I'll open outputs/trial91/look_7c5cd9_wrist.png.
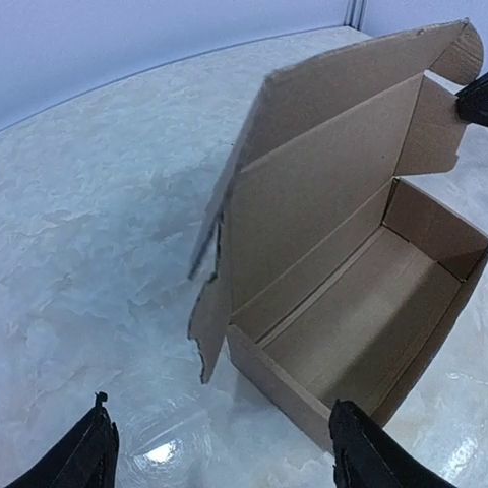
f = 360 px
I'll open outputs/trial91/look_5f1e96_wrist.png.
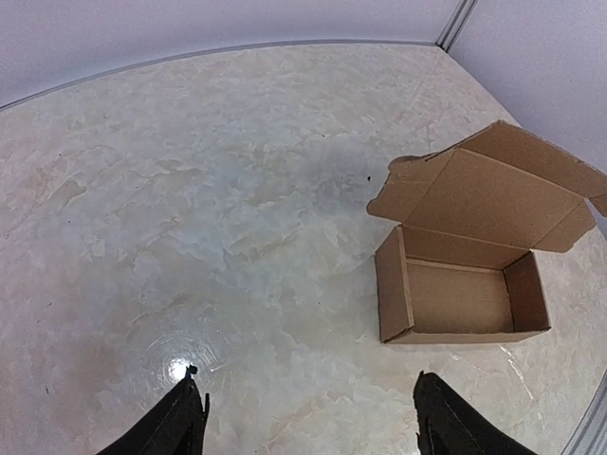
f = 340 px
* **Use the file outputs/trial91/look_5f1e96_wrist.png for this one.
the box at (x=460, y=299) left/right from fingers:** Right by 0.163 m
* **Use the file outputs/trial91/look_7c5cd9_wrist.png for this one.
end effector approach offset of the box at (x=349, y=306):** 0.135 m
